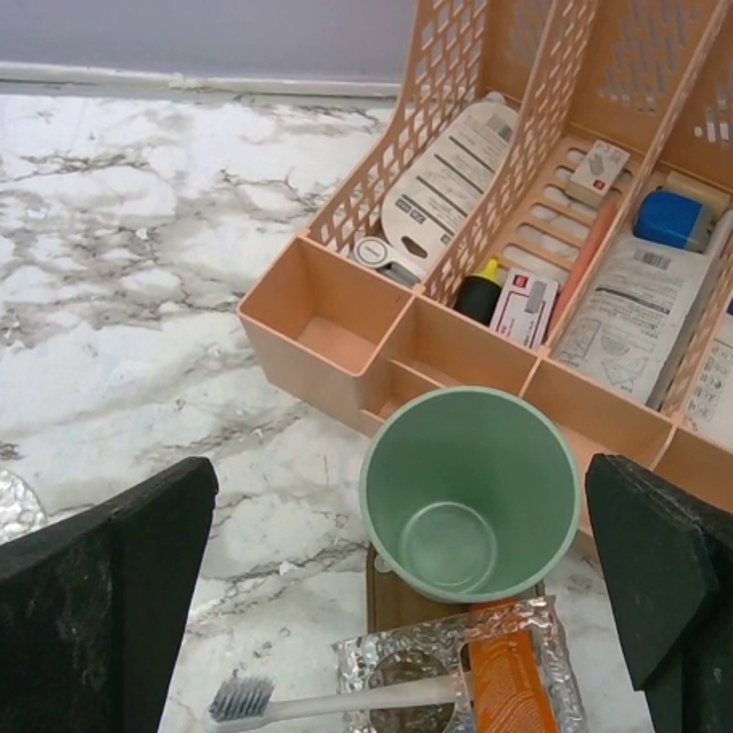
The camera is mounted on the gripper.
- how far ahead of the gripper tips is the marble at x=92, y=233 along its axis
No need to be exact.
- 32 cm.
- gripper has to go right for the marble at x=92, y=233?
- No.
